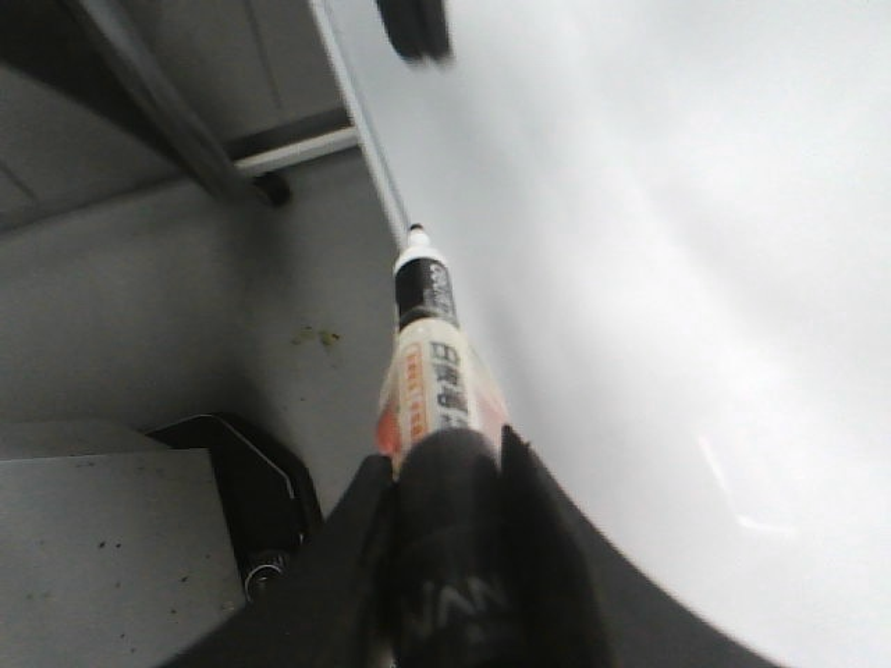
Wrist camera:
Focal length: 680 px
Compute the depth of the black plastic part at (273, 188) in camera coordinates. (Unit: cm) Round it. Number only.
121
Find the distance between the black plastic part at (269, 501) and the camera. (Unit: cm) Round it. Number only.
92
